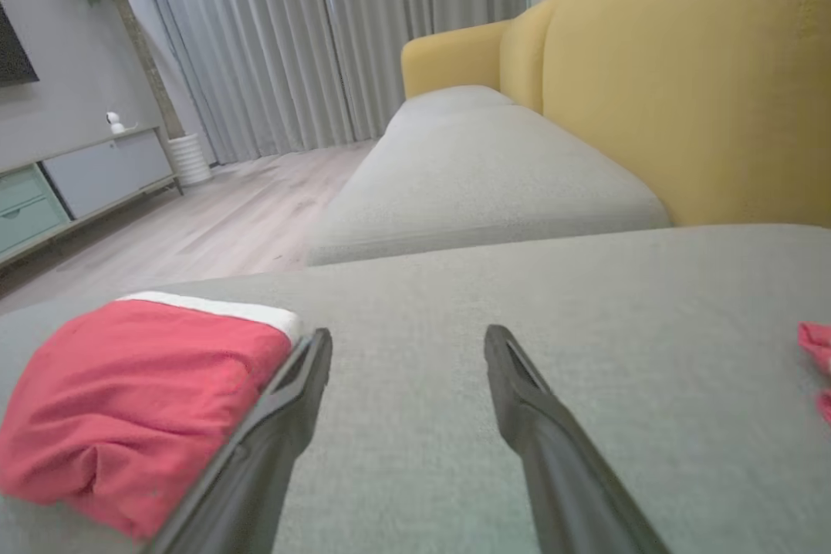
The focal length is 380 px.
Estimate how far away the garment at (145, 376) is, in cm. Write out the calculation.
Physical size ≈ 14.4 cm
Endpoints: (48, 503), (205, 299)
Apparent size = √((205 - 48)² + (503 - 299)²) = 257 px
Depth = focal length × physical size / apparent size = 380 × 14.4 / 257 = 21.3 cm
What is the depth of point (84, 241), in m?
2.18
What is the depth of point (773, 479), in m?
0.15
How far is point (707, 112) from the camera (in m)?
0.46
